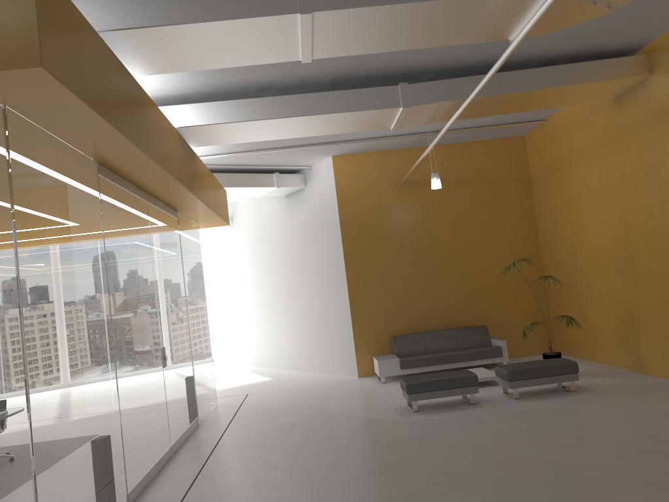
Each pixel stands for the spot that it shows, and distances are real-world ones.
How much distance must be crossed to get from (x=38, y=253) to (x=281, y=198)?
970cm

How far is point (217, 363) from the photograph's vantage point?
699 inches

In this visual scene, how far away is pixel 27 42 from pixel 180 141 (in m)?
3.94

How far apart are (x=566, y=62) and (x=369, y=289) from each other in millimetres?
5583

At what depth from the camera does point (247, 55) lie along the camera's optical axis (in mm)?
5551

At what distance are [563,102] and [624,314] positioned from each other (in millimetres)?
3385

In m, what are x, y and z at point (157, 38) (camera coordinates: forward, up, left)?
(5.00, 1.83, 1.53)

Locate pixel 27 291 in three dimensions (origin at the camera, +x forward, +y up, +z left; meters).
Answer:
(3.93, -0.27, 2.08)

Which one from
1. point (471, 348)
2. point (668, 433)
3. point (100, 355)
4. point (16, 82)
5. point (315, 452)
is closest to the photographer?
point (16, 82)

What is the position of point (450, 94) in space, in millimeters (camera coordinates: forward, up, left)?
(7498, 2025, -1501)

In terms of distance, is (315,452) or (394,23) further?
(315,452)

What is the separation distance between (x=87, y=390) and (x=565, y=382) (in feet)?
20.2

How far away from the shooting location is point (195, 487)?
5.77 meters

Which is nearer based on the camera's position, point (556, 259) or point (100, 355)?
point (100, 355)

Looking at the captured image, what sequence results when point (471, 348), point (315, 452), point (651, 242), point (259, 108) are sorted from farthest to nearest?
point (471, 348), point (651, 242), point (259, 108), point (315, 452)

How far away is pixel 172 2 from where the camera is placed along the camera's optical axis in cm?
480

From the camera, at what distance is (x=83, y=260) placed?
5.00 m

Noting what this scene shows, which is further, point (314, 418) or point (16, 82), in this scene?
point (314, 418)

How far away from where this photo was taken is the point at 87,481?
4.56 meters

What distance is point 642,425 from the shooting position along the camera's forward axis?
6.07 metres

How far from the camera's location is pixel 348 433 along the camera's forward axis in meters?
7.21

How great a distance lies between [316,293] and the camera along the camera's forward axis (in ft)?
41.6

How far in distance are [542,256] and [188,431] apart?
770 cm
